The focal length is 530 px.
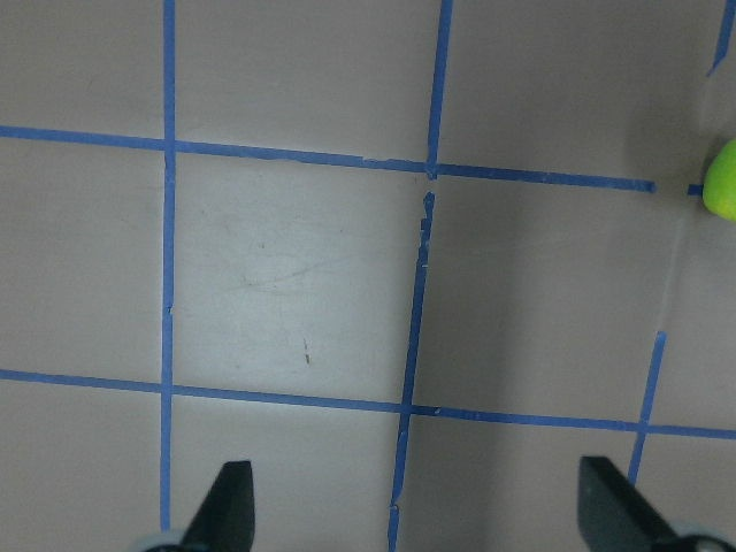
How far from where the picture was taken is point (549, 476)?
21.70 inches

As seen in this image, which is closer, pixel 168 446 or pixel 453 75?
pixel 453 75

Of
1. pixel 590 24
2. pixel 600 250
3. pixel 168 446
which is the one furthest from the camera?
pixel 168 446

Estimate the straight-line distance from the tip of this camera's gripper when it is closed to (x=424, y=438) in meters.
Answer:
0.400

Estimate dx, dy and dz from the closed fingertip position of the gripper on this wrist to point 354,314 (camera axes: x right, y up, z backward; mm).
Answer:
(-30, 20, -356)

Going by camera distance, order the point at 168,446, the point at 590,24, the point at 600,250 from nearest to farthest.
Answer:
1. the point at 590,24
2. the point at 600,250
3. the point at 168,446

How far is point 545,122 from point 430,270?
16.9 cm

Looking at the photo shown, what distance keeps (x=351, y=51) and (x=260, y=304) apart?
0.810 ft

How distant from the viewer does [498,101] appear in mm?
474

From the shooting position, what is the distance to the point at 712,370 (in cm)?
52.6

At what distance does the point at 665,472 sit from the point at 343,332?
0.364 meters

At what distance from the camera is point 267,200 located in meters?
0.495

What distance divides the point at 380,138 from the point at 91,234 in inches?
11.27

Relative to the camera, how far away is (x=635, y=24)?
45.9 centimetres

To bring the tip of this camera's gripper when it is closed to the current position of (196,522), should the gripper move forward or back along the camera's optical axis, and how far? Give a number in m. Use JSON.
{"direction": "back", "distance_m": 0.046}

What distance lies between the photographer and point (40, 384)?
1.753 feet

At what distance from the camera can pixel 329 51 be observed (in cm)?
46.7

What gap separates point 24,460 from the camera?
55.2 centimetres

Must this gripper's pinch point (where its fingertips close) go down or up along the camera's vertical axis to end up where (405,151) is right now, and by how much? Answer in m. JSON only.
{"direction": "up", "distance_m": 0.171}

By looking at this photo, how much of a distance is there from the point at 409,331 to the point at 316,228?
0.443ft

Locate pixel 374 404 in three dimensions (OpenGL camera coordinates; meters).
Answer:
(0.001, -0.130, -0.535)

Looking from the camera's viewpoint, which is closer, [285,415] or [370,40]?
[370,40]

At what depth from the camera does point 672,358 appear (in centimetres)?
52.3

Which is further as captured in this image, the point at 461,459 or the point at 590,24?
the point at 461,459

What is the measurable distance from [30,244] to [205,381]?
0.689ft

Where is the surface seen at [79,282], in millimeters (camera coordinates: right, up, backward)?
(-283, -7, -512)

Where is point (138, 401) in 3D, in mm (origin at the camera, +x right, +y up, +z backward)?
(-237, -128, -538)
